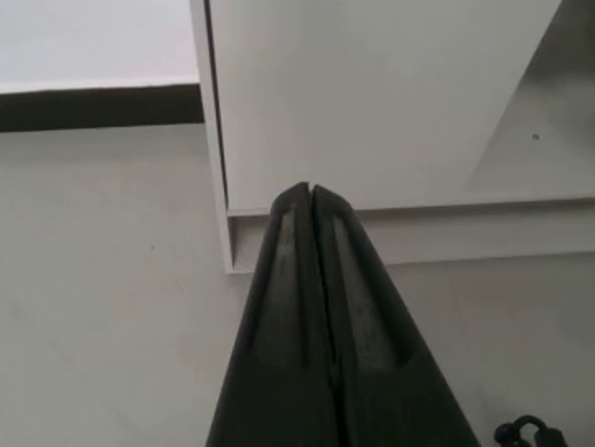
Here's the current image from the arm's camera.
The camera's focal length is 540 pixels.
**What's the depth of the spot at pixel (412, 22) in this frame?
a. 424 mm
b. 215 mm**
a

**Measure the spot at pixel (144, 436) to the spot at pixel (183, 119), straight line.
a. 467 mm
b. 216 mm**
a

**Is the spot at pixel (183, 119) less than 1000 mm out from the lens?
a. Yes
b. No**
a

